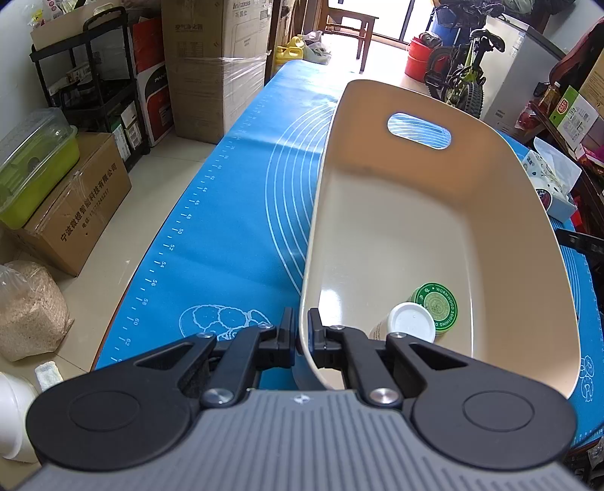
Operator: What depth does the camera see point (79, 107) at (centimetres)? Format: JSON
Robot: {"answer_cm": 61.6}
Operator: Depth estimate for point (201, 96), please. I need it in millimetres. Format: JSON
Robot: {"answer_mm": 844}
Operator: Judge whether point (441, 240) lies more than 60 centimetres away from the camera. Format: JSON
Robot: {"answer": false}
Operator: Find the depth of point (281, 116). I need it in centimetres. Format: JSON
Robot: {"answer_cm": 38.9}
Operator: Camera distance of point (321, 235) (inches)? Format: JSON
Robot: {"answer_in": 10.6}
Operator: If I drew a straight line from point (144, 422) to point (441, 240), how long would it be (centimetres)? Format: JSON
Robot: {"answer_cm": 31.4}
